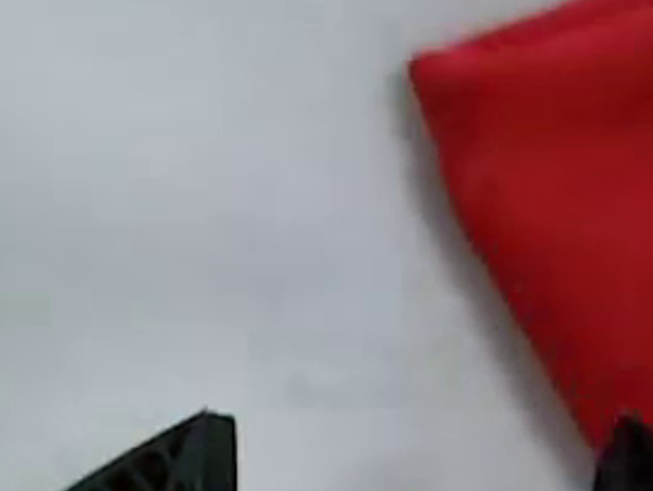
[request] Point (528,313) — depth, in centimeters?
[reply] 16.7
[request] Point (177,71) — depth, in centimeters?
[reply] 15.9
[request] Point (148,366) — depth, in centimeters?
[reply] 17.3
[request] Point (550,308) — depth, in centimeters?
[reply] 16.5
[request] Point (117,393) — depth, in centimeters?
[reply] 17.4
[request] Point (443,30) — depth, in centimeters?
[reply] 15.8
